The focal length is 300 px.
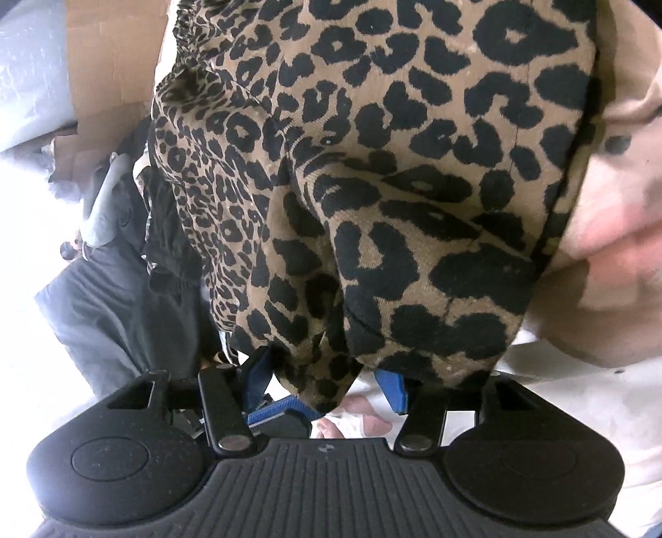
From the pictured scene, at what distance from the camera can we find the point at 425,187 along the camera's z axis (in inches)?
4.26

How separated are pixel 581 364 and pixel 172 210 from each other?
47.4 cm

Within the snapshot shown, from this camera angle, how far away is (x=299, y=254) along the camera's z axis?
13.4cm

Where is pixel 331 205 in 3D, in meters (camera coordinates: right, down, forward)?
(0.001, -0.024, 0.095)

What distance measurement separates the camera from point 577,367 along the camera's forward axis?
0.276 ft

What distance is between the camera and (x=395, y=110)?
0.107 m

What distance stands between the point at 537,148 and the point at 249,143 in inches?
6.64

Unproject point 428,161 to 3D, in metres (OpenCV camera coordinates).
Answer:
(0.038, -0.045, 0.107)

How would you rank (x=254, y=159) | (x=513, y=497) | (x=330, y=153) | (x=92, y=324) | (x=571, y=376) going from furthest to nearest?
(x=92, y=324), (x=254, y=159), (x=330, y=153), (x=571, y=376), (x=513, y=497)

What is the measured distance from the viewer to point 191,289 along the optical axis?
1.478ft

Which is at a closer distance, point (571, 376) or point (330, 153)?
point (571, 376)

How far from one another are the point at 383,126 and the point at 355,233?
0.191ft

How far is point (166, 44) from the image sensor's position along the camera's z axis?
0.346 meters

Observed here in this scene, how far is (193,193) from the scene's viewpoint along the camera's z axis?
31.9 cm

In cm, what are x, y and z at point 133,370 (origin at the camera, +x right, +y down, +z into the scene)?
(-55.5, 25.3, 73.0)

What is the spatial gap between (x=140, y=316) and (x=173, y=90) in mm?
450

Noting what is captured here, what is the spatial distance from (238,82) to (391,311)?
0.640 ft

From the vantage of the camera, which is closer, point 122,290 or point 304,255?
point 304,255

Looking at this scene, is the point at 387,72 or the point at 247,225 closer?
the point at 387,72

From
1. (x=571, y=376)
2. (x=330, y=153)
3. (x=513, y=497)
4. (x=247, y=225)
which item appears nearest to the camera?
(x=513, y=497)

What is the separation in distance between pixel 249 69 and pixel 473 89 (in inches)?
6.12

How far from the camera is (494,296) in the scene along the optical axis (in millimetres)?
67

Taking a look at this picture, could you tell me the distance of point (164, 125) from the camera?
281mm
